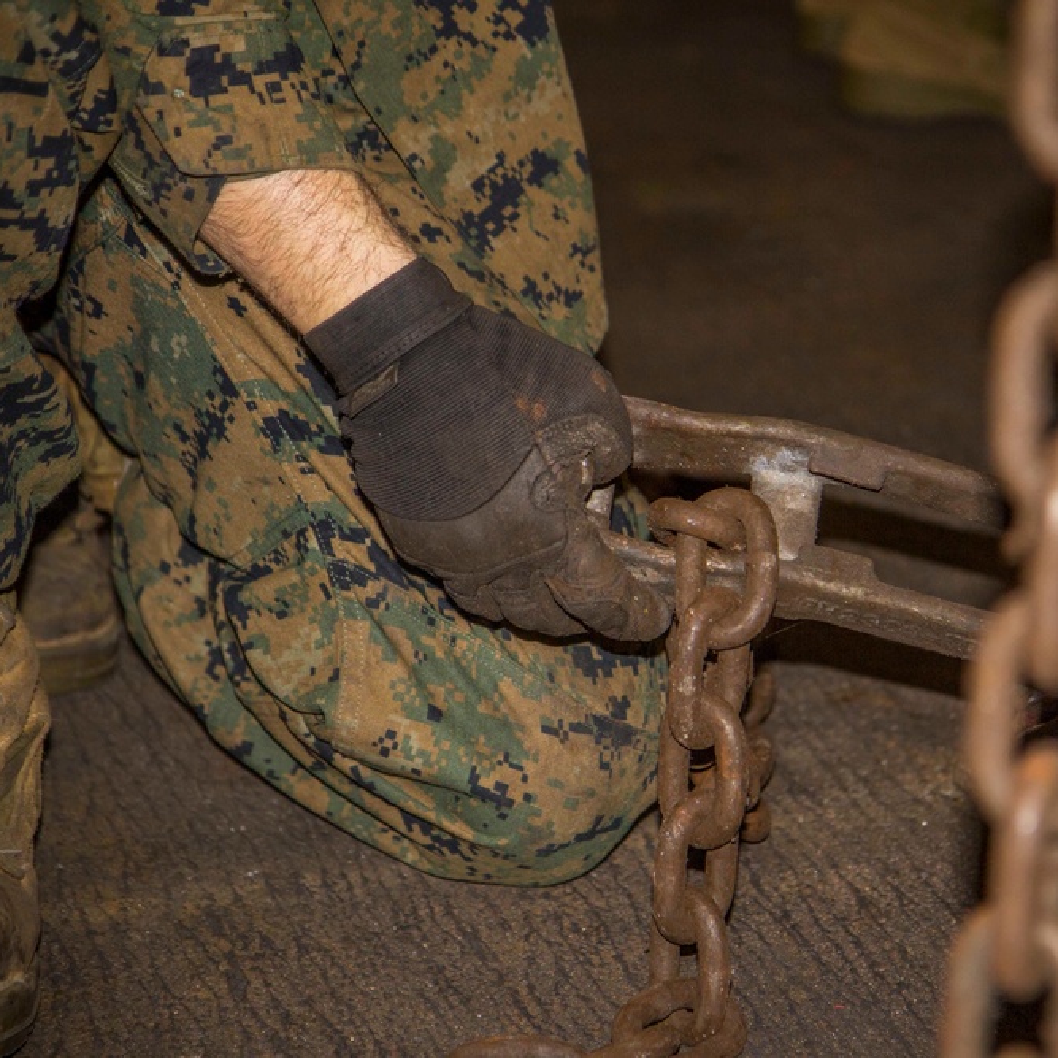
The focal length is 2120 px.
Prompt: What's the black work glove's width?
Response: roughly 11.4cm

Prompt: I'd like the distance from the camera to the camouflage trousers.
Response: roughly 102.4cm

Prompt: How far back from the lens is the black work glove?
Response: roughly 88.8cm

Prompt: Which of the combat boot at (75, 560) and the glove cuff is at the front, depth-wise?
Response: the glove cuff

